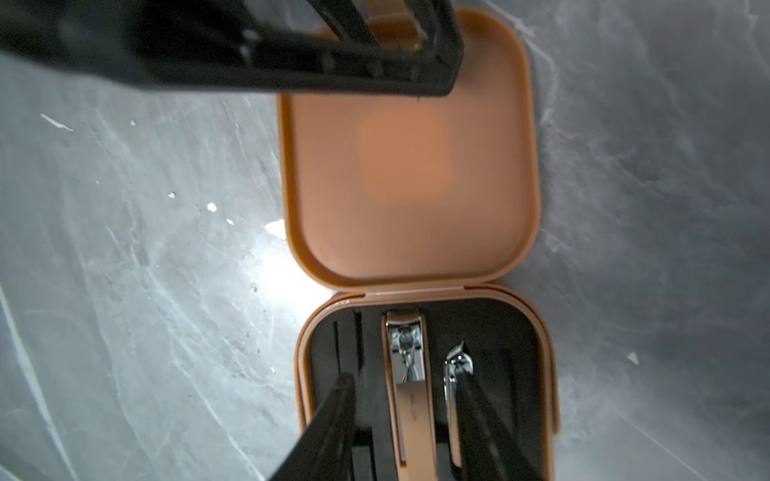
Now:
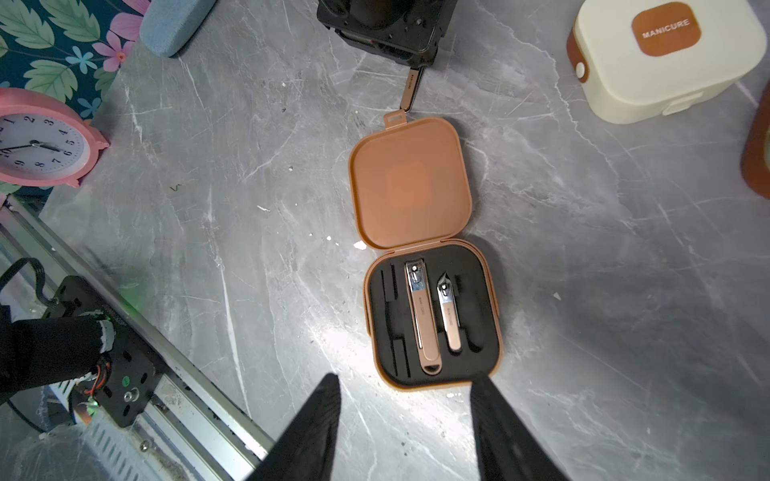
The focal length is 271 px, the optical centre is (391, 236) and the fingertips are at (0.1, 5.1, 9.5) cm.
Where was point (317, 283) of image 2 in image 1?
[193, 295]
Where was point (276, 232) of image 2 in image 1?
[93, 181]
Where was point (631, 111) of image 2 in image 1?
out of view
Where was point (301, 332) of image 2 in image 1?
[168, 379]
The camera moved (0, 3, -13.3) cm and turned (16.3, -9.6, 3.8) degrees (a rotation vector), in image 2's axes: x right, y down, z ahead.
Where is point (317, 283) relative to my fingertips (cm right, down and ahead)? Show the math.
Same point in image 1: (193, 295)
Lens distortion: small
Without the rotation = (193, 295) rotated by (-16.3, 9.6, -3.8) degrees = (245, 385)
Parallax in y = 385 - 283 = 102 px
Pixels from centre = 385 - 236 = 149 px
Depth = (focal length * move down - pixels from centre * move ahead) / parallax = (271 * 3 - 149 * (-13.3)) / 102 = (813 - (-1981.7)) / 102 = 2794.7 / 102 = 27.4 cm
Right of the camera: about -7.5 cm
Down from the camera: about 4.5 cm
From the fingertips = (right, down, depth) - fingertips = (-7.5, 4.5, 27.4) - (0.1, 5.1, 9.5) = (-7.6, -0.6, 17.9) cm
Between the fingers? no
